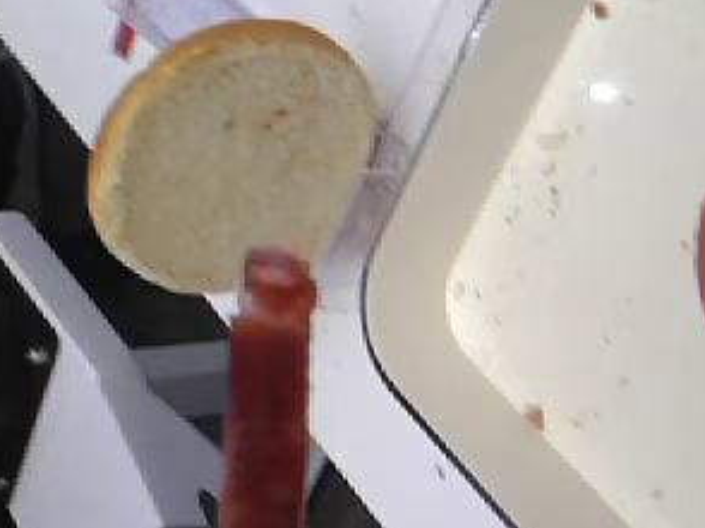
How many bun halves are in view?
One.

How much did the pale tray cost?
Can't tell from the photo.

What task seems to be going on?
It looks like food is being prepared, perhaps a burger or sandwich.

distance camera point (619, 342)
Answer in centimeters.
29.6

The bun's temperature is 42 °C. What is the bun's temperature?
42 °C.

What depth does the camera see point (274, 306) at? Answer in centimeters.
11.2

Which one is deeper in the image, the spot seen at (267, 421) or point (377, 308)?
point (377, 308)

